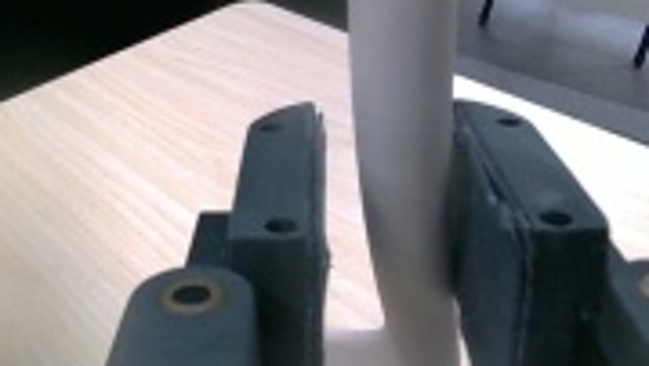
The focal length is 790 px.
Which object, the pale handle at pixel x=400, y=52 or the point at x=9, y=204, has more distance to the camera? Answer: the point at x=9, y=204
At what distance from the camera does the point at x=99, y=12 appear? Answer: 1136 millimeters
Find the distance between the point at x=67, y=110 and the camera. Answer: 553 millimeters
